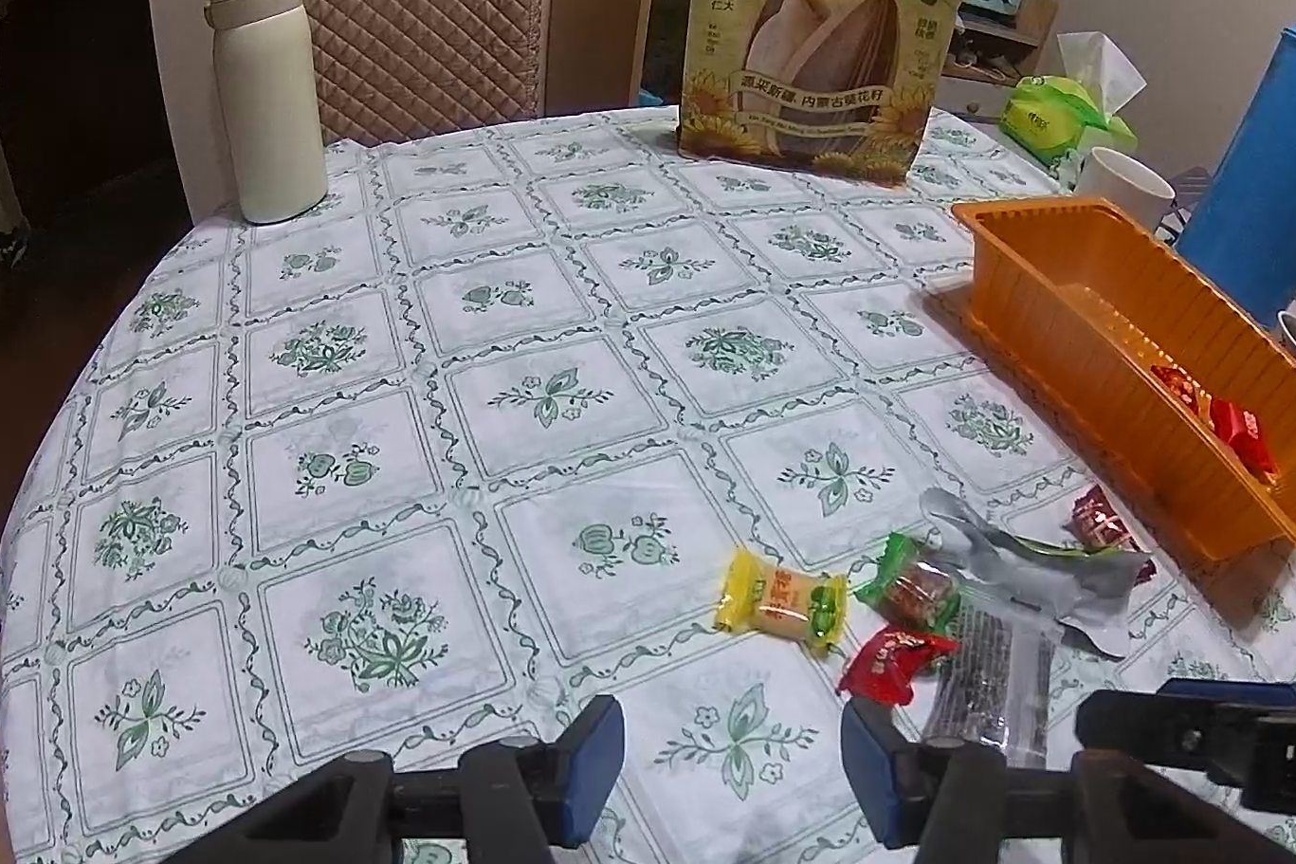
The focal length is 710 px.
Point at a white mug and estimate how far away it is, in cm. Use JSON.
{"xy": [1109, 175], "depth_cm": 46.1}
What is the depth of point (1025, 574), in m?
0.268
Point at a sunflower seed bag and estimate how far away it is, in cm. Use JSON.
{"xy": [813, 43], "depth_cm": 40.1}
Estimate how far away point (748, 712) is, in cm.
23.7
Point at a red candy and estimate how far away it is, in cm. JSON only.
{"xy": [893, 655], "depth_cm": 24.4}
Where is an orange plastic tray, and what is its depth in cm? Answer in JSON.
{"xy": [1072, 330], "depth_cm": 33.3}
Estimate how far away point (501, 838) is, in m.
0.075
